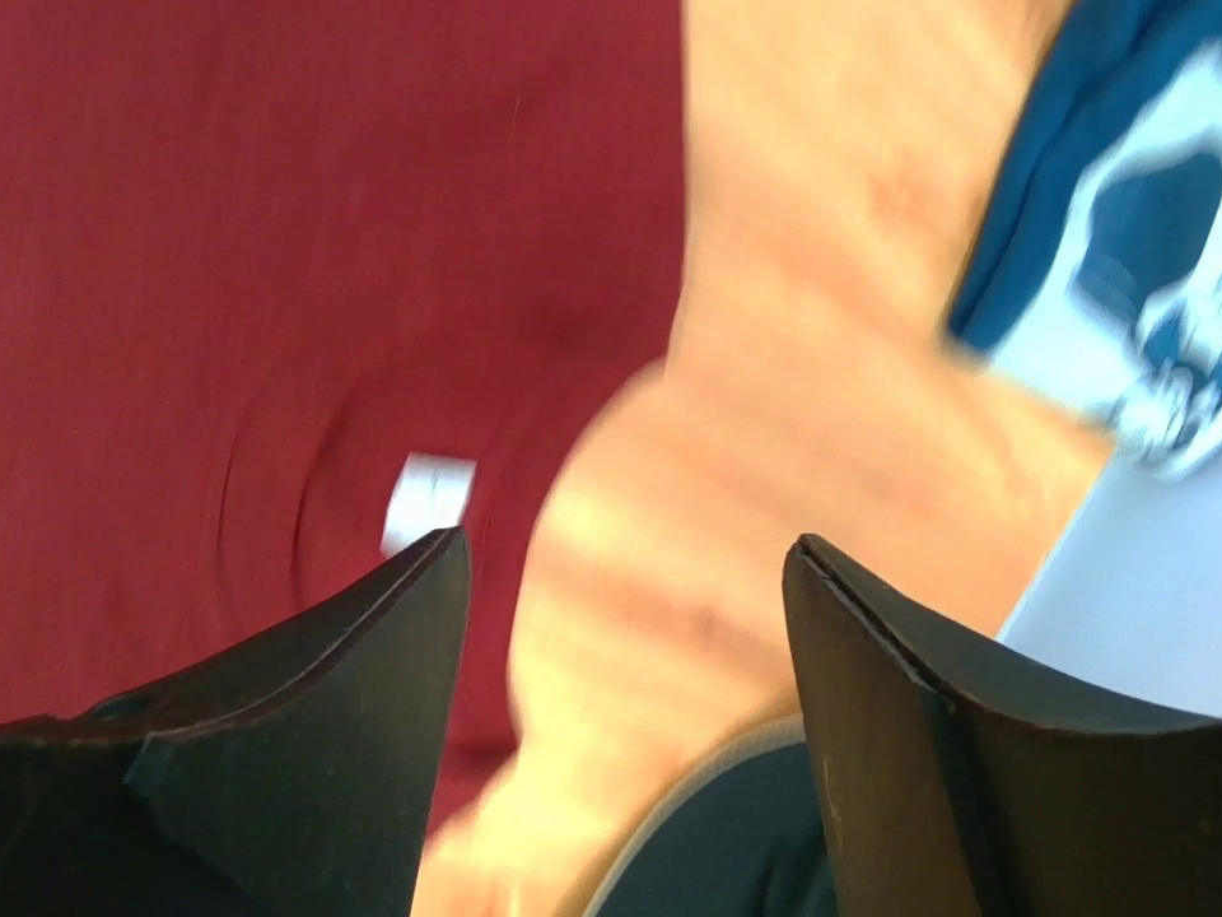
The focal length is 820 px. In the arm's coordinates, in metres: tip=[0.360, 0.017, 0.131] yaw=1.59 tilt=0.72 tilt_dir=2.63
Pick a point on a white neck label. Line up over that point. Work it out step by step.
White neck label: pixel (428, 501)
Spot straight below the gripper: (477, 420)
Error right in the image ≈ -0.016 m
Error up in the image ≈ -0.024 m
Image right, in the arm's axes = (cos(yaw), sin(yaw)) = (cos(1.59), sin(1.59)) = (-0.019, 1.000)
Image up, in the arm's axes = (-sin(yaw), cos(yaw)) = (-1.000, -0.019)
Move = error right × image right + error up × image up = -0.016 × (-0.019, 1.000) + (-0.024) × (-1.000, -0.019) = (0.024, -0.016) m
Target = tip + move = (0.360, 0.017) + (0.024, -0.016) = (0.384, 0.001) m
Distance to move = √(0.024² + (-0.016)²) = 0.029 m
Lined up before moving (within 0.02 m)? 0.029 ≥ 0.02, so no
